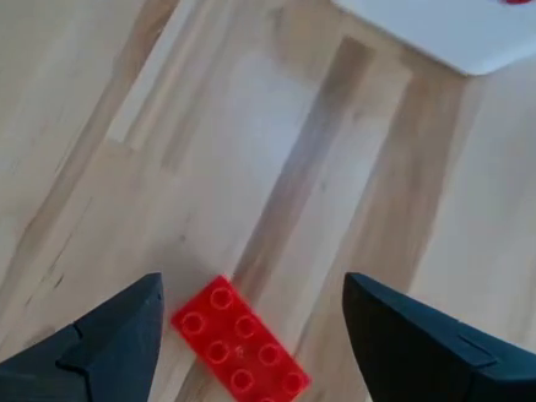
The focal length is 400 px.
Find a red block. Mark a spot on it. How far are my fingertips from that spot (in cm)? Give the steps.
Where the fingertips would meet: pixel (257, 289), depth ≈ 10.9 cm
Red block: pixel (239, 349), depth ≈ 17.3 cm
Forward = object depth - fingertip depth = 17.3 - 10.9 = 6.4 cm
Right of the fingertips ≈ -0.1 cm
Down from the fingertips ≈ 3.7 cm
Distance = √(forward² + right² + down²) = √(6.4² + (-0.1)² + 3.7²) = 7.4 cm
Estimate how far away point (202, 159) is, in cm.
20.0
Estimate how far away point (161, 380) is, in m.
0.185
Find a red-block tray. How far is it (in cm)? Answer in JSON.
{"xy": [458, 31], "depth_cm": 19.7}
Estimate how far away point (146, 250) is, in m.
0.191
